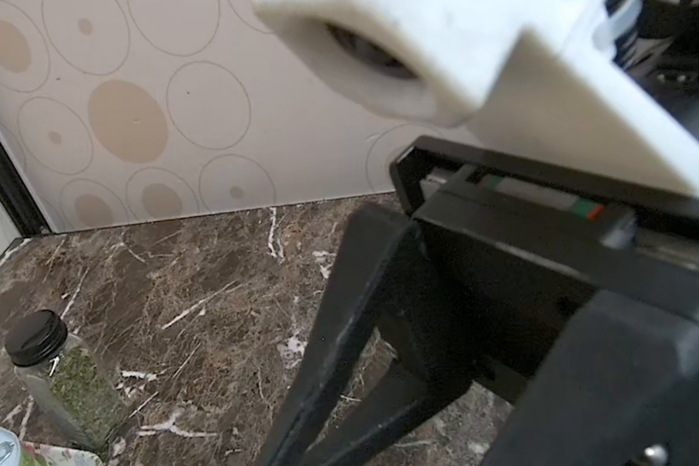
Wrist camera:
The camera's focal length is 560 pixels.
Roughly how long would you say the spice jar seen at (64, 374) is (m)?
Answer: 0.115 m.
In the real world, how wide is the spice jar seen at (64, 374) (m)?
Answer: 0.052 m.
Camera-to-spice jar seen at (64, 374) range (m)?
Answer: 0.410 m.
